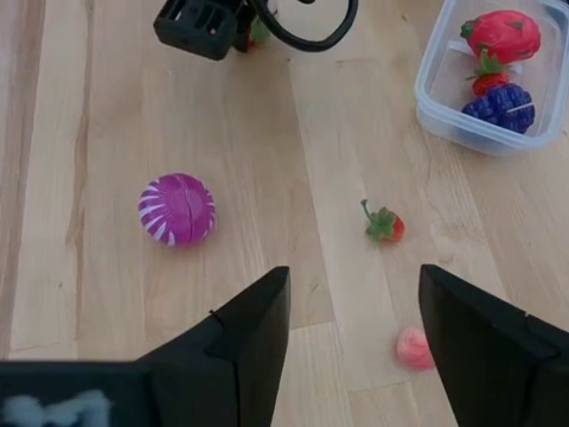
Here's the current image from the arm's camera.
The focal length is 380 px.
1. Left or right: which way does the small strawberry near (384, 229) travel to reach the magenta-striped ball in this shot?
left
2. Is the magenta-striped ball slimmer than 100 millimeters? (yes/no)
yes
3. Answer down or up: on screen, which way is the magenta-striped ball from the red fruit near (500, 33)?
down
4. Where is the red fruit near (500, 33) relative to the magenta-striped ball in the image, left or right?
right
